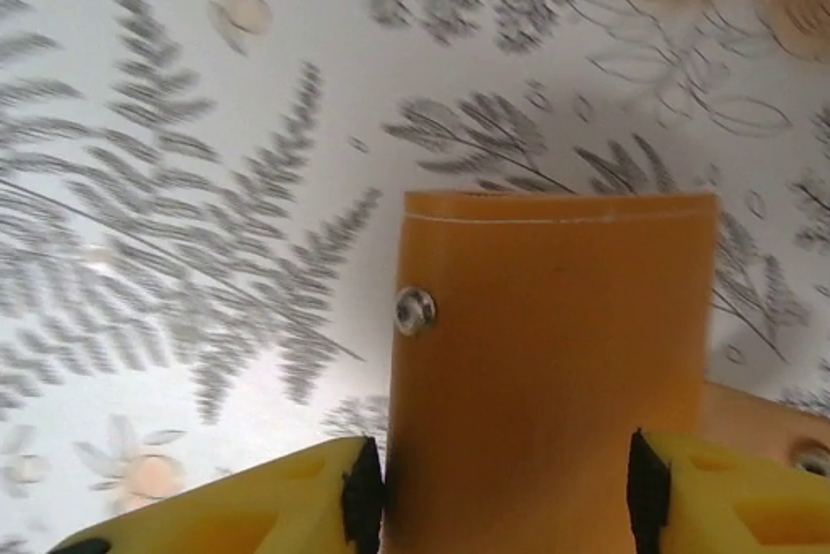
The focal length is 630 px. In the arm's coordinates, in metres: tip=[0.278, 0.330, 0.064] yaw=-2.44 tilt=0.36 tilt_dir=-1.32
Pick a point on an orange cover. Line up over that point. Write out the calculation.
Orange cover: at (565, 344)
Going straight down, the gripper lands at: (499, 442)
Gap right in the picture ≈ 0.012 m
Gap up in the picture ≈ 0.014 m
Picture right, in the arm's axes = (cos(yaw), sin(yaw)) = (cos(-2.44), sin(-2.44)) = (-0.764, -0.645)
Picture up, in the arm's axes = (-sin(yaw), cos(yaw)) = (0.645, -0.764)
Move = gap right × picture right + gap up × picture up = 0.012 × (-0.764, -0.645) + 0.014 × (0.645, -0.764) = (0.000, -0.018) m
Target = tip + move = (0.278, 0.330) + (0.000, -0.018) = (0.278, 0.312) m
Distance to move = √(0.000² + (-0.018)²) = 0.018 m
Lined up to begin with (within 0.02 m)? 0.018 < 0.02, so yes
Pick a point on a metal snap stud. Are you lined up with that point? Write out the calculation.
Metal snap stud: at (415, 305)
Going straight down, the gripper lands at: (499, 442)
Gap right in the picture ≈ -0.013 m
Gap up in the picture ≈ 0.023 m
Picture right, in the arm's axes = (cos(yaw), sin(yaw)) = (cos(-2.44), sin(-2.44)) = (-0.764, -0.645)
Picture up, in the arm's axes = (-sin(yaw), cos(yaw)) = (0.645, -0.764)
Move = gap right × picture right + gap up × picture up = -0.013 × (-0.764, -0.645) + 0.023 × (0.645, -0.764) = (0.025, -0.009) m
Target = tip + move = (0.278, 0.330) + (0.025, -0.009) = (0.303, 0.321) m
Distance to move = √(0.025² + (-0.009)²) = 0.027 m
Lined up (within 0.02 m)? 0.027 ≥ 0.02, so no
